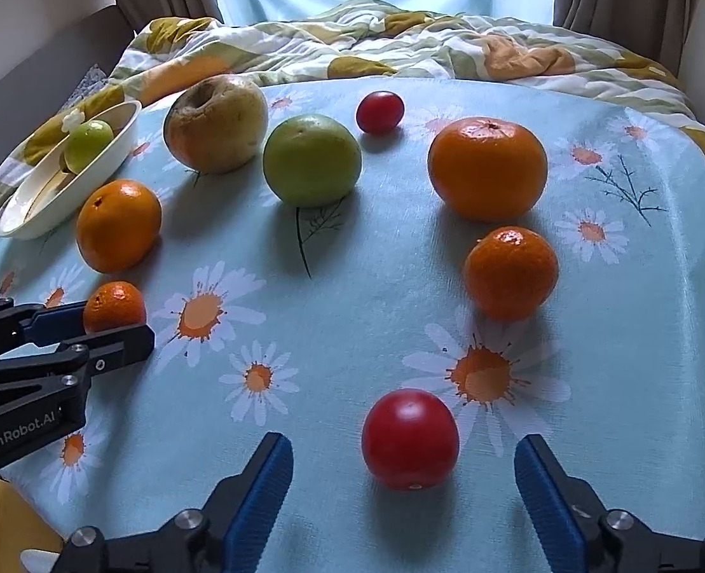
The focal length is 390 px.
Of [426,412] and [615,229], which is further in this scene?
[615,229]

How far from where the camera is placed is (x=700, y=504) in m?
0.08

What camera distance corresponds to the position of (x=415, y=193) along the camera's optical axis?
20.8cm

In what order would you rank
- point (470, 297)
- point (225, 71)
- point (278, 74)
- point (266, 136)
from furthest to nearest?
point (225, 71)
point (278, 74)
point (266, 136)
point (470, 297)

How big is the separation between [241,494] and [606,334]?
14.7cm

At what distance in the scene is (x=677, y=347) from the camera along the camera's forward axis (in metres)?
0.12

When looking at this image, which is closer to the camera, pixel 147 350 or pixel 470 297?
pixel 470 297

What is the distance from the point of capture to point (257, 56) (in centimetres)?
87.1

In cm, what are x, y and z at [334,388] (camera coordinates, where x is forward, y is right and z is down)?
(14.8, -0.7, 3.9)

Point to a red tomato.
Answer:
(410, 439)

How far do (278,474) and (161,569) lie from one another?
48mm

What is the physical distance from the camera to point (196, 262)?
8.26 inches

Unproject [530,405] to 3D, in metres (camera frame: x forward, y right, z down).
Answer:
(0.128, 0.065, 0.043)

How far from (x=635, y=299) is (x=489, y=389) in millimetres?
85

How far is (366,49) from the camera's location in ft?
2.92

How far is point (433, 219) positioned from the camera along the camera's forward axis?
7.61 inches

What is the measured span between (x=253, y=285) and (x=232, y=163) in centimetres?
10.5

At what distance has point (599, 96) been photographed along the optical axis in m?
0.60
